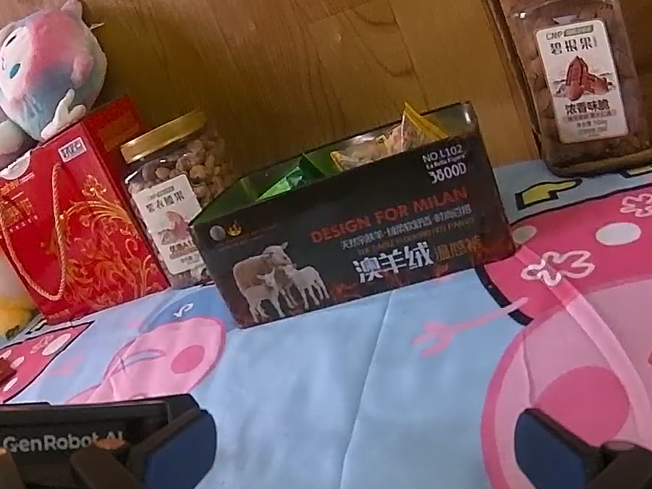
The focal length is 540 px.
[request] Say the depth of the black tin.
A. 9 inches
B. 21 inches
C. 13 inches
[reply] C. 13 inches
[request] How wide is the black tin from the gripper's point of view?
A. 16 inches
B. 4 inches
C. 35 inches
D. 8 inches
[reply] D. 8 inches
